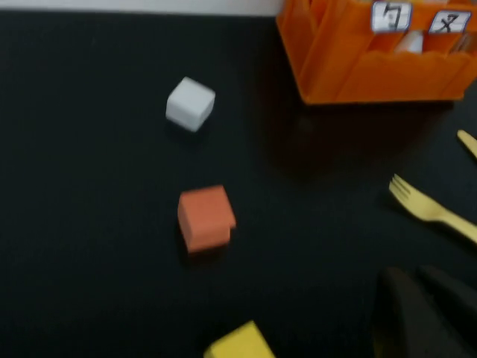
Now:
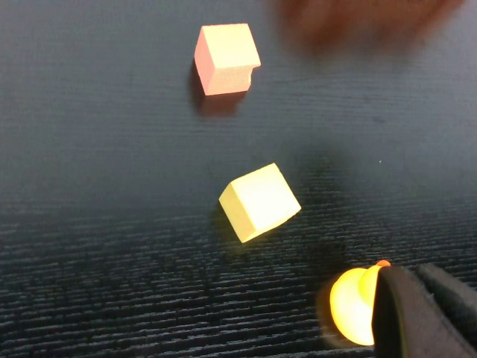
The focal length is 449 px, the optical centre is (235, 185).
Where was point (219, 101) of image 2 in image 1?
[202, 254]
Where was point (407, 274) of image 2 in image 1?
on the gripper
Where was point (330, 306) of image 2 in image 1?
out of view
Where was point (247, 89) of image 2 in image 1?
[227, 242]
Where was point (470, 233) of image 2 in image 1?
out of view
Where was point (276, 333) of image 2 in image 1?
out of view
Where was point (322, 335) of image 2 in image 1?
out of view
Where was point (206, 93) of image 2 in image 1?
[189, 250]
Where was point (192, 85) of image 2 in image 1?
[176, 242]
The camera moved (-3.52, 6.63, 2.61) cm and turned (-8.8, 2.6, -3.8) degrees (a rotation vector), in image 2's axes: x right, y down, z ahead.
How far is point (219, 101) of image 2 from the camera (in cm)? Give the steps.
In image 1: (202, 254)
Lens distortion: small
With the camera's turn undone = (202, 254) rotated by (8.8, -2.6, 3.8) degrees = (180, 182)
Shift in y = 182 − 101 = 81 px
Pixels from centre = 182 − 185 = -3 px
Depth = (focal length × move down − pixels from centre × move ahead) ÷ shift = (449 × 6.63 − (-3) × 2.61) ÷ 81 = (2976.87 − (-7.83)) ÷ 81 = 2984.7 ÷ 81 = 36.8 cm
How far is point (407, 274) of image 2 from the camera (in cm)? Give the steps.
In image 1: it moves with the camera, so can't triangulate
Estimated depth ≈ 10.3 cm
